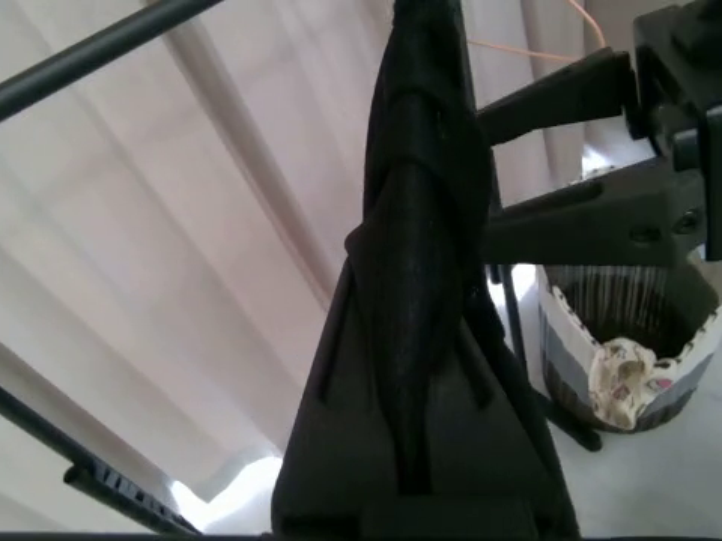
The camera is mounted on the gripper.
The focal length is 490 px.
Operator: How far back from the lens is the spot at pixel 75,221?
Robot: Roughly 80.5 cm.
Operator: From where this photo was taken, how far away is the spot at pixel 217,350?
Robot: 108.0 cm, roughly.
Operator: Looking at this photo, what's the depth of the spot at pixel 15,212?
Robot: 74.6 cm.
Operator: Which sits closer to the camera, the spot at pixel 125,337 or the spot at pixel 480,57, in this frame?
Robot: The spot at pixel 125,337 is nearer.
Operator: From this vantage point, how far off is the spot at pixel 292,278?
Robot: Roughly 113.1 cm from the viewpoint.
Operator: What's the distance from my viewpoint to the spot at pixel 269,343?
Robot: Around 116.1 cm.
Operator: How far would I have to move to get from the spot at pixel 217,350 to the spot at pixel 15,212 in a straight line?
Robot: About 48.6 cm.
